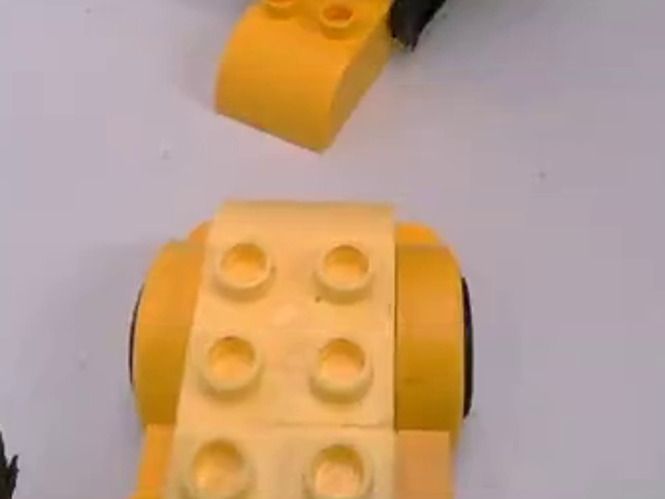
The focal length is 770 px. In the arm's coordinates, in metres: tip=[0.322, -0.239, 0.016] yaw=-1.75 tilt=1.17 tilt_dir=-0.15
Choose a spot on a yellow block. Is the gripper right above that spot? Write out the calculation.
Yellow block: pixel (304, 54)
Where the gripper would land: (385, 473)
Error right in the picture: about -0.020 m
Error up in the picture: about 0.104 m
Picture right, in the arm's axes = (cos(yaw), sin(yaw)) = (cos(-1.75), sin(-1.75)) = (-0.178, -0.984)
Picture up, in the arm's axes = (-sin(yaw), cos(yaw)) = (0.984, -0.178)
Move = error right * picture right + error up * picture up = -0.020 * (-0.178, -0.984) + 0.104 * (0.984, -0.178) = (0.106, 0.001) m
Goal = tip + move = (0.322, -0.239) + (0.106, 0.001) = (0.428, -0.238) m
Distance to move = sqrt(0.106^2 + 0.001^2) = 0.106 m
Lined up (within 0.02 m)? 0.106 >= 0.02, so no
